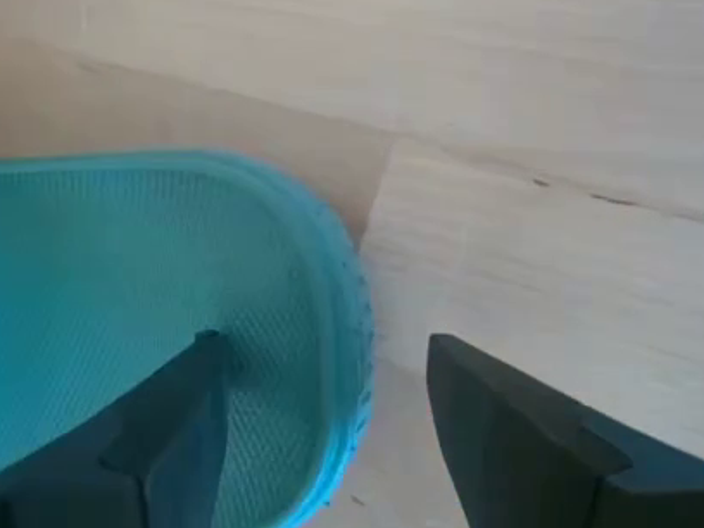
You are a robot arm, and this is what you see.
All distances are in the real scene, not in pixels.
[INFO] spatial distance point column 411, row 233 to point column 452, row 413: 5.2 cm
[INFO] which farther point column 477, row 449 vs point column 411, row 233: Point column 411, row 233
[INFO] point column 452, row 413-to-point column 364, row 16 depth gap: 4.0 cm
[INFO] point column 126, row 314 camera range: 12.2 cm
[INFO] sensor-to-point column 446, row 397 distance: 9.6 cm
[INFO] point column 603, row 25 range from camera: 12.6 cm
